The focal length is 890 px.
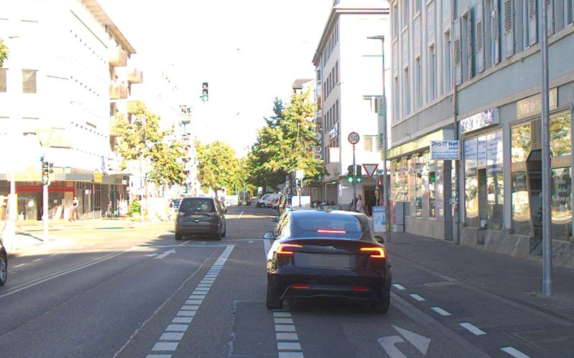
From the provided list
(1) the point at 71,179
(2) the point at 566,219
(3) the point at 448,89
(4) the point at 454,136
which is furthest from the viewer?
(1) the point at 71,179

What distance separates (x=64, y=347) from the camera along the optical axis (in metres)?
9.70

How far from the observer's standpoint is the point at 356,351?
380 inches

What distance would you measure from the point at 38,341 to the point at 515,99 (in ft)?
51.8

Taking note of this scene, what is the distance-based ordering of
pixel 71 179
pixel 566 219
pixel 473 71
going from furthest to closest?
pixel 71 179 > pixel 473 71 > pixel 566 219

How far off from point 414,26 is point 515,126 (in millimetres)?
15068

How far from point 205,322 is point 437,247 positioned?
17.5m

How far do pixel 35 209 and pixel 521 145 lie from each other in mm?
43950

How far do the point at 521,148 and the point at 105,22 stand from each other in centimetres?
5758

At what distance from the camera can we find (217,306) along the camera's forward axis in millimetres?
13638

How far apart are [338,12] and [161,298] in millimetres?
59155

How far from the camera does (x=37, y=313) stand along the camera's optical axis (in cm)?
1287

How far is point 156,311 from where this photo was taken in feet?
42.6

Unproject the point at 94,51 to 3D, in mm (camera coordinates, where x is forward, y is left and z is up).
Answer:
(72131, 15439, 9804)

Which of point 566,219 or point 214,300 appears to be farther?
point 566,219

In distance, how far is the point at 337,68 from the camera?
242 ft

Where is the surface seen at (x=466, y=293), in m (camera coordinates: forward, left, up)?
(15.32, -3.11, -1.89)

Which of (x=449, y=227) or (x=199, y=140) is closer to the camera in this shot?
(x=449, y=227)

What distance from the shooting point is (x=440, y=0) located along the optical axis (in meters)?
32.2

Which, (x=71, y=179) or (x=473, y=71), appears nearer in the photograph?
(x=473, y=71)

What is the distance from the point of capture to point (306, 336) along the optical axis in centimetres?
1070

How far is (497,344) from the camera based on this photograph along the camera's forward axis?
10138 millimetres

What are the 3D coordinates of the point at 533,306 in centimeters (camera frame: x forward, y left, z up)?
(1281, -356, -177)
